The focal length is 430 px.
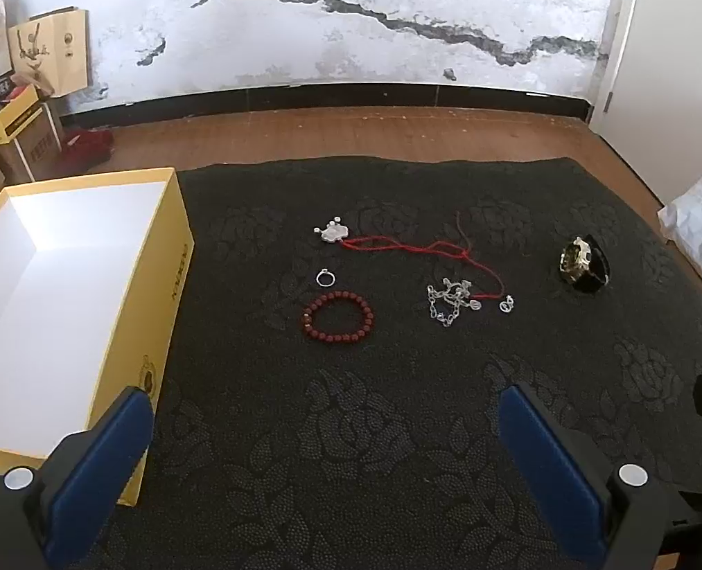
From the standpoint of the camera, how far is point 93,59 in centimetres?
131.3

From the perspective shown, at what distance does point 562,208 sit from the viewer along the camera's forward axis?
1.838 ft

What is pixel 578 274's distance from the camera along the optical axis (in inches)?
17.22

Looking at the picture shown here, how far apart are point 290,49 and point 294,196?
48.35 inches

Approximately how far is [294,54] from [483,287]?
1.415 metres

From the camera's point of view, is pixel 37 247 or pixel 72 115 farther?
pixel 72 115

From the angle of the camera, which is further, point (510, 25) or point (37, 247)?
point (510, 25)

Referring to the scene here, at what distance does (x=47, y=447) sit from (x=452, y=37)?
1.806 m

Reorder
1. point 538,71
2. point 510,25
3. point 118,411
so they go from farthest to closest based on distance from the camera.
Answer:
point 538,71 → point 510,25 → point 118,411

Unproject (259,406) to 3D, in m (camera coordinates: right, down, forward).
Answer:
(-0.078, 0.106, 0.351)

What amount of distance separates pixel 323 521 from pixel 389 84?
1678mm

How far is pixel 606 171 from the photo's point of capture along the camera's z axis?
1506 millimetres

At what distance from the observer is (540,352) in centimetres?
39.8

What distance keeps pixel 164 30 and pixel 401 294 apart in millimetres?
1516

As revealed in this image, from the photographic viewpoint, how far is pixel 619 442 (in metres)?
0.331

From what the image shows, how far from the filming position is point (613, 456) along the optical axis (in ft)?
1.055

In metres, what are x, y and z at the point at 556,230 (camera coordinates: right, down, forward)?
(0.279, -0.070, 0.526)

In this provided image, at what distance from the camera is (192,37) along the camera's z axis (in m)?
1.353

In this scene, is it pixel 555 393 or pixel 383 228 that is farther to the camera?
pixel 383 228

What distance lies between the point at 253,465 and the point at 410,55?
5.454 ft

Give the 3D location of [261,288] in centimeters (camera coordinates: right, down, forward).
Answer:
(-9.3, 0.4, 43.7)

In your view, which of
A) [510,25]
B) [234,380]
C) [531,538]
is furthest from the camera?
[510,25]

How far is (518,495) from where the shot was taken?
305 millimetres
